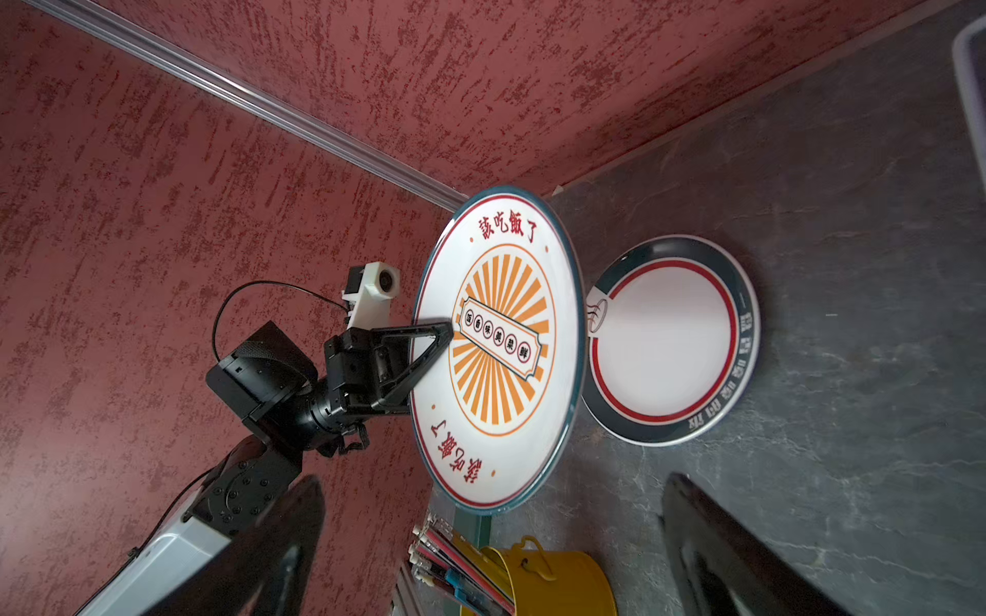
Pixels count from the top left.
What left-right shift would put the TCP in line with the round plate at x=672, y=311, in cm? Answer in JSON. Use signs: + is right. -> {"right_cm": 19.2}
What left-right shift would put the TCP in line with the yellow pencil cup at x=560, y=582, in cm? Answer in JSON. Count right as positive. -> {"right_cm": 6.6}
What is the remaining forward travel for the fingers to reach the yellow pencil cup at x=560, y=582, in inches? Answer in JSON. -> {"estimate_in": 4.1}
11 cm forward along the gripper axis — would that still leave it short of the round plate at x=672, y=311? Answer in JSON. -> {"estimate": true}
